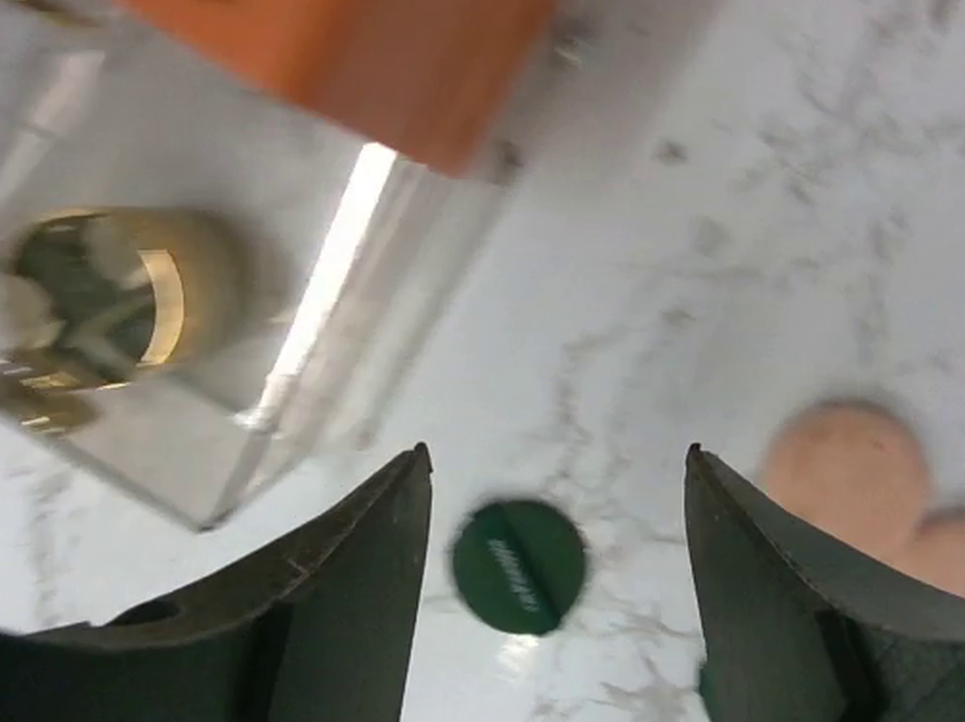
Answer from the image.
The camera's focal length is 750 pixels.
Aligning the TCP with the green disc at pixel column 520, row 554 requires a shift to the left.
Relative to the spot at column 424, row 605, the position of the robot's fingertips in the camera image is higher.
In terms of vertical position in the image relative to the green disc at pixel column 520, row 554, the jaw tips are further up.
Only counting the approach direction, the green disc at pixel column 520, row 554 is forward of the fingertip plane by 4.4 cm.
